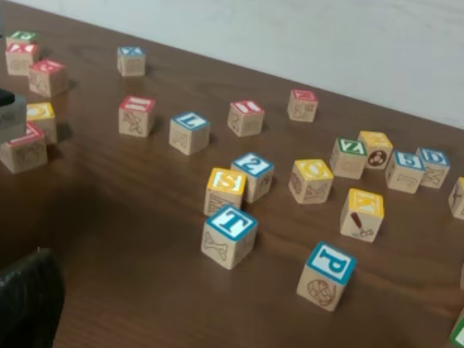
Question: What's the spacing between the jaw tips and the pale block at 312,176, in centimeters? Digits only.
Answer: 28.5

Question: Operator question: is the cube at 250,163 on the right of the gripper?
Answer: No.

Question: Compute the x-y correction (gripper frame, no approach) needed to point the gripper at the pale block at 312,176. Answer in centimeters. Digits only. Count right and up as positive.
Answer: 4.2, -11.9

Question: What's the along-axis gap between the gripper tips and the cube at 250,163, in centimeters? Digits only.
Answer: 25.6

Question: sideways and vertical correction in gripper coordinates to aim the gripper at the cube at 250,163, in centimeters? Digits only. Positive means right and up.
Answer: -1.5, -10.7

